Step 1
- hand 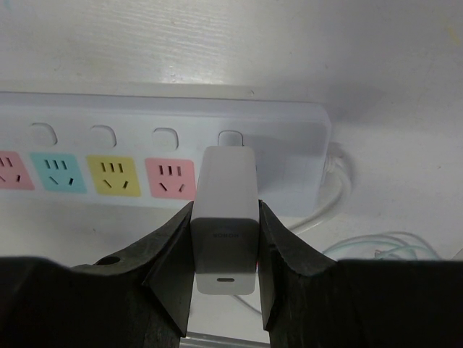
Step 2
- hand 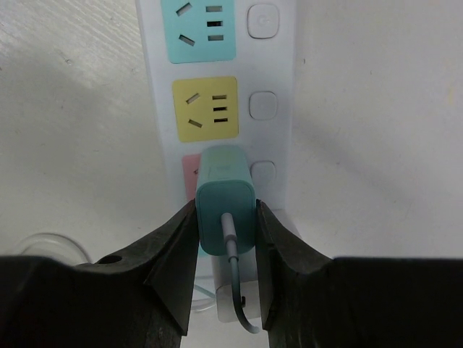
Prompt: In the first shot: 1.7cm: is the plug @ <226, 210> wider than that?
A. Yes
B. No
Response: A. Yes

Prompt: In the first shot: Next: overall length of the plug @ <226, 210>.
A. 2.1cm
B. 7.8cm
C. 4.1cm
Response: B. 7.8cm

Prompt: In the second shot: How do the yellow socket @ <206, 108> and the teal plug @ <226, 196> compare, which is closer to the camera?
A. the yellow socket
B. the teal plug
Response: B. the teal plug

